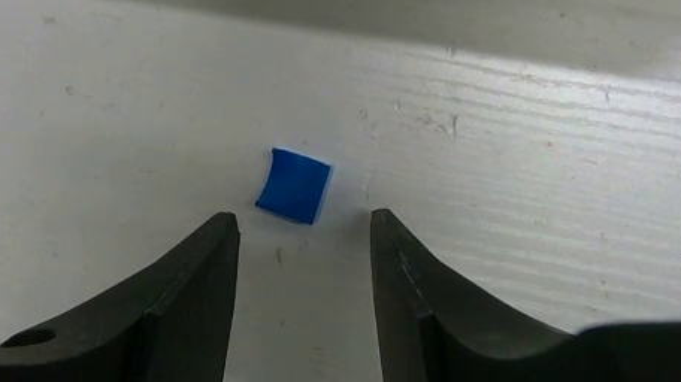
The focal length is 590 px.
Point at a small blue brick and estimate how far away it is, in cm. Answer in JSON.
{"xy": [293, 194], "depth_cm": 15.1}
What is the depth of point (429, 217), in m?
0.154
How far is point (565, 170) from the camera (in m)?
0.150
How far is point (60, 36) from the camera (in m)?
0.166
